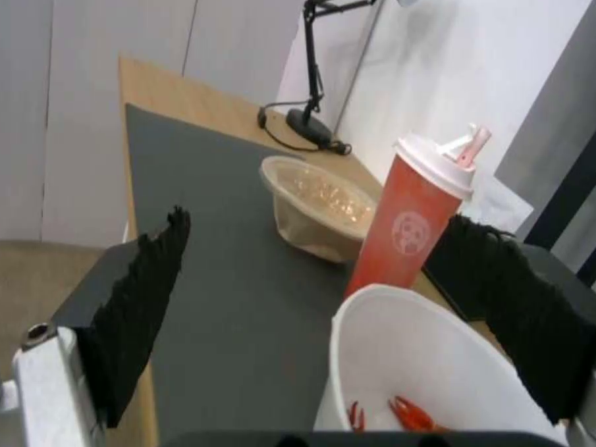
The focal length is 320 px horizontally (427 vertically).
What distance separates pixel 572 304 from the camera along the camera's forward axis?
7.7 centimetres

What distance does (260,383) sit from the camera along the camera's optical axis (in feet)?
0.97

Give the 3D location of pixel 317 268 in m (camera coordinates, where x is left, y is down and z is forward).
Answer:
(-0.029, 0.050, 0.469)

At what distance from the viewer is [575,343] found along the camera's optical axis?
0.248ft

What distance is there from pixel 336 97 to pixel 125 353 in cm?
109.1

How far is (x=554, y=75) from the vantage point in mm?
620

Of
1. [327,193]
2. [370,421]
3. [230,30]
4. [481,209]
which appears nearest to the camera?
[370,421]

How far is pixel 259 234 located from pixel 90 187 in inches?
42.57

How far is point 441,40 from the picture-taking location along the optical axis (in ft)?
2.67

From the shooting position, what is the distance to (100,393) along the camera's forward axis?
0.246 feet

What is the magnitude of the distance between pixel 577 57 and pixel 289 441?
83.8 centimetres

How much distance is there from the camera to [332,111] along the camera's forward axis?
1.11 m

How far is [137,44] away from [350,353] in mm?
1157

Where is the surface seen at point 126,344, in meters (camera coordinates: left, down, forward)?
(0.045, 0.024, 0.082)

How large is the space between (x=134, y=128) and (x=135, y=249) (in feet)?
1.67

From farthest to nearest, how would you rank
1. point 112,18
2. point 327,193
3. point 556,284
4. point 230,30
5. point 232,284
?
point 230,30
point 112,18
point 327,193
point 232,284
point 556,284

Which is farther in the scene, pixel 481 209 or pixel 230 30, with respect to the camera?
pixel 230 30

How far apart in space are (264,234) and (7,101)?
3.543 ft

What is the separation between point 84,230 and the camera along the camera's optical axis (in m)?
1.29

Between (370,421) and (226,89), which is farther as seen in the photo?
(226,89)

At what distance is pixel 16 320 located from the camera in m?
0.99

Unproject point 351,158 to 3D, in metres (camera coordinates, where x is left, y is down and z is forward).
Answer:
(-0.164, -0.152, 0.984)

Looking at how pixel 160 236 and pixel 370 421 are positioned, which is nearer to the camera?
pixel 160 236
